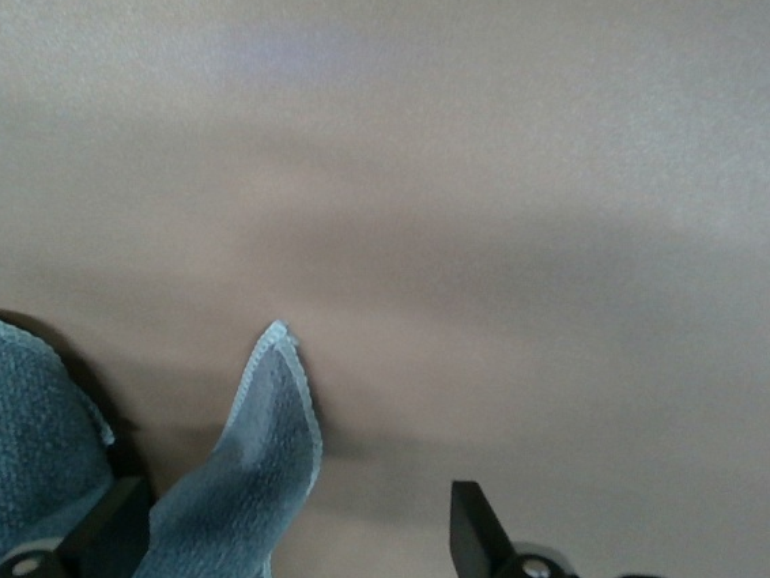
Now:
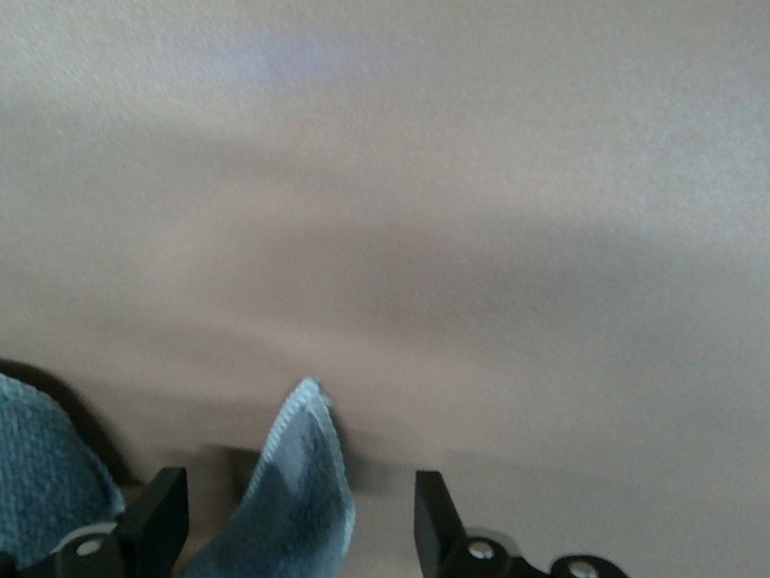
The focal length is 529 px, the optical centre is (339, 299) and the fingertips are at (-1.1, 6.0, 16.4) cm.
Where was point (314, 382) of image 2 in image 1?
[283, 325]
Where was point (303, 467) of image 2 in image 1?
[271, 397]
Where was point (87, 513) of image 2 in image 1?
[80, 442]
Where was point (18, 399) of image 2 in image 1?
[14, 342]
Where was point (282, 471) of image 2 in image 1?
[253, 402]
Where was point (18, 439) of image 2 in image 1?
[15, 376]
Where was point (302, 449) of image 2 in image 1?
[271, 383]
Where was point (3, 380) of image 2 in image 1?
[0, 325]
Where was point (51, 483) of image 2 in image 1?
[46, 414]
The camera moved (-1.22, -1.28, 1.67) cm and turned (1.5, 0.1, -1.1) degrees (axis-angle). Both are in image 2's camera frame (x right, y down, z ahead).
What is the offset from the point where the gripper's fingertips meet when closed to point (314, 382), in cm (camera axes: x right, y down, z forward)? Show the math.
In image 1: (283, 325)
Lens distortion: small
Without the rotation = (283, 325) rotated by (-1.5, -0.1, 1.1) degrees = (281, 338)
Shift in y = 338 - 382 = -44 px
Pixels from centre = 338 - 299 = 39 px
Depth = (focal length * move down - pixels from centre * move ahead) / shift = (529 * (-1.28) - 39 * 1.67) / (-44) = (-677.12 - 65.13) / (-44) = -742.25 / (-44) = 16.9 cm
Right of the camera = (x - centre x) * depth / focal length = (314 - 339) * 16.9 / 529 = -0.8 cm
Down from the camera = (y - centre y) * depth / focal length = (382 - 299) * 16.9 / 529 = 2.7 cm
Offset = (right, down, depth) - fingertips = (-0.8, 2.7, 16.9) - (-1.1, 6.0, 16.4) = (0.3, -3.3, 0.5) cm
Is that point where the fingertips would close? no
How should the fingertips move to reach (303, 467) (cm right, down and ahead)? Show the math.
In image 1: (271, 397)
Lens distortion: small
Without the rotation = (271, 397) rotated by (-1.5, -0.1, 1.1) degrees = (268, 410)
Shift in y = 410 - 467 = -57 px
Pixels from centre = 410 - 299 = 111 px
Depth = (focal length * move down - pixels from centre * move ahead) / shift = (529 * (-1.28) - 111 * 1.67) / (-57) = (-677.12 - 185.37) / (-57) = -862.49 / (-57) = 15.1 cm
Right of the camera = (x - centre x) * depth / focal length = (303 - 339) * 15.1 / 529 = -1.0 cm
Down from the camera = (y - centre y) * depth / focal length = (467 - 299) * 15.1 / 529 = 4.8 cm
Offset = (right, down, depth) - fingertips = (-1.0, 4.8, 15.1) - (-1.1, 6.0, 16.4) = (0.1, -1.2, -1.3) cm
Is that point where the fingertips would close? maybe
